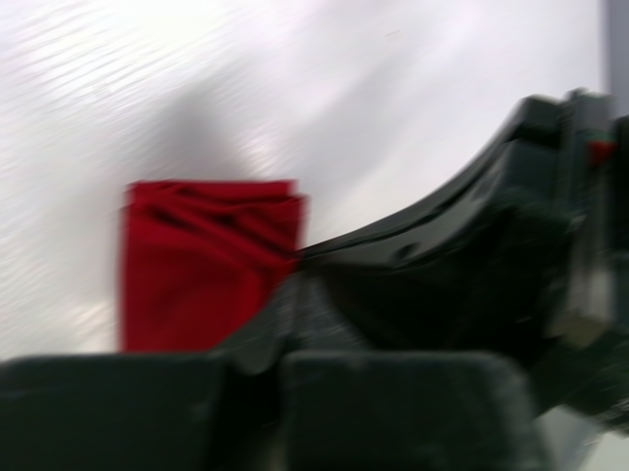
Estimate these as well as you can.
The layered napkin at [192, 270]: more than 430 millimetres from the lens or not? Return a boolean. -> False
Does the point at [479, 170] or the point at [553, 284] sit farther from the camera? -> The point at [479, 170] lies farther out.
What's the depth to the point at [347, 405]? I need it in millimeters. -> I'd say 31 millimetres.
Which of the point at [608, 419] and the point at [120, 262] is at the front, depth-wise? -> I'd say the point at [608, 419].
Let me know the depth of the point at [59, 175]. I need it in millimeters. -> About 148 millimetres.
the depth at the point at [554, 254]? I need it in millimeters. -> Estimated at 77 millimetres.
